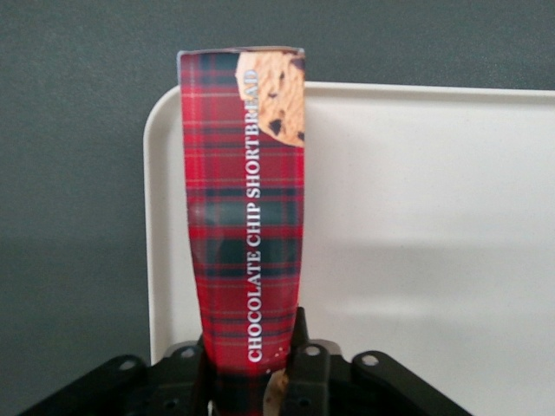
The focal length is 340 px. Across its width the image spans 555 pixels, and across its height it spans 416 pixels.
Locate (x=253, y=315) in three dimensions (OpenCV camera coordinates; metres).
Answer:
(-0.009, 0.034, 0.109)

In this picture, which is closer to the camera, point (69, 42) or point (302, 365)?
point (302, 365)

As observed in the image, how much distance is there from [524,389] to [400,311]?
0.102 meters

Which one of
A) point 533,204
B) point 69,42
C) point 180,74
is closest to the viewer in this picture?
point 180,74

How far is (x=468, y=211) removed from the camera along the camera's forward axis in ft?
0.667

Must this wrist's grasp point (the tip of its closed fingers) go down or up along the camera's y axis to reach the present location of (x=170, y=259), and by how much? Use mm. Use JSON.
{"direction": "up", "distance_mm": 25}

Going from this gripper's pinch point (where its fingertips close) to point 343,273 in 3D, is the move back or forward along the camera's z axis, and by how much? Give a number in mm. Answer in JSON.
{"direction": "forward", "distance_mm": 41}

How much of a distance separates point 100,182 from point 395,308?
192mm

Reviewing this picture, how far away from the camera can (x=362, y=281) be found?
205mm

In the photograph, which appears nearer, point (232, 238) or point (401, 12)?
point (232, 238)

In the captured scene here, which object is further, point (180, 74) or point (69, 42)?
point (69, 42)

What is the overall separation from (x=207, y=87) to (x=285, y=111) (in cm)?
2.5

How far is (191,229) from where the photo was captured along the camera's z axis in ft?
0.357

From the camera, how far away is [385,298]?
0.682ft

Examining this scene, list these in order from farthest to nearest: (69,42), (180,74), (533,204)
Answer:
(533,204) → (69,42) → (180,74)

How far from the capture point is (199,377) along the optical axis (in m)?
0.102

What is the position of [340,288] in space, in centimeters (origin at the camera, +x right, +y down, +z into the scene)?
(3.7, 4.6, 20.5)

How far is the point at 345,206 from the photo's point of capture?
7.82 inches

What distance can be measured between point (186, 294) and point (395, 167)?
14.4 cm

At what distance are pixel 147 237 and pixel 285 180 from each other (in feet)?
0.375

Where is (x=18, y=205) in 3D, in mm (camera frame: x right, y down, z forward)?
(-149, -4, 191)

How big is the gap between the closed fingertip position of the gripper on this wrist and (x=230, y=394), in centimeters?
5.3

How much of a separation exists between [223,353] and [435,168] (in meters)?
0.159

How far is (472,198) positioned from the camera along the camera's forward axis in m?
0.202

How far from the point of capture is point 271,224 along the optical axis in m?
0.107

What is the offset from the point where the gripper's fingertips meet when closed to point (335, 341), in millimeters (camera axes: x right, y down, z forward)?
(46, 28, 46)

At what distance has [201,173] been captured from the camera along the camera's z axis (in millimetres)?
106
